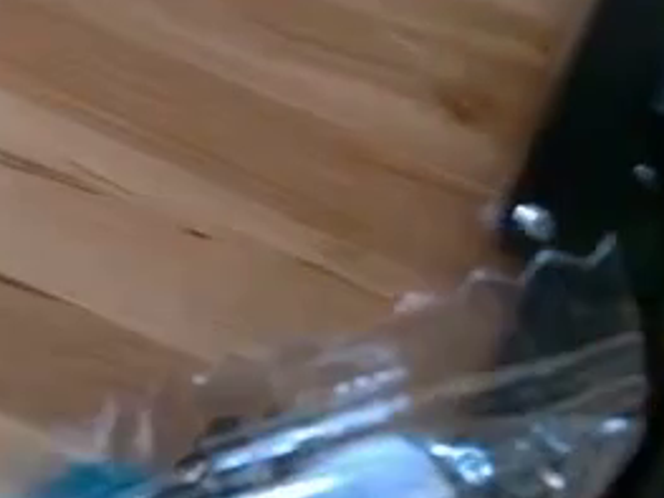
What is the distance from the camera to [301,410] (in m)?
0.278

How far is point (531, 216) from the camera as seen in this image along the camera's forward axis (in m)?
0.270

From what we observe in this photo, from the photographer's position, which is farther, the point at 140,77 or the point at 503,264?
the point at 503,264

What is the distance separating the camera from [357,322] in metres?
0.282

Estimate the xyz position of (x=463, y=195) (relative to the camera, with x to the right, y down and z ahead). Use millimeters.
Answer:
(42, -17, 287)

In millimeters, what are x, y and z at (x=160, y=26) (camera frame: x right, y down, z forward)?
(-57, -73, 269)

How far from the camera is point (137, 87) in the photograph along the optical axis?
0.269 metres

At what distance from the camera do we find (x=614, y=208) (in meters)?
0.269

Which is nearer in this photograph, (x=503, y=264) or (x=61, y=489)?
(x=61, y=489)

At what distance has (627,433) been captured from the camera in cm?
28.0

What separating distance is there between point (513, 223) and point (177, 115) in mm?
113

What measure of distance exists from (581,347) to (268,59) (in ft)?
0.452

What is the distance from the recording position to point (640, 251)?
0.270m

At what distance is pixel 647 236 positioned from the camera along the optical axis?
0.882 ft

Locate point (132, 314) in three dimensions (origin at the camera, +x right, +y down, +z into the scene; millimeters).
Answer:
(-67, 22, 270)

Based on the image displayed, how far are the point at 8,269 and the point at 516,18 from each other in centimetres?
18.8

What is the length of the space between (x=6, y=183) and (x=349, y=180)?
11.5 centimetres

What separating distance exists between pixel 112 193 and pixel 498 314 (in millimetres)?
136

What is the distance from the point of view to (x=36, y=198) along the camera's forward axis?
0.866 ft

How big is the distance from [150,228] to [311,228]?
0.054 metres
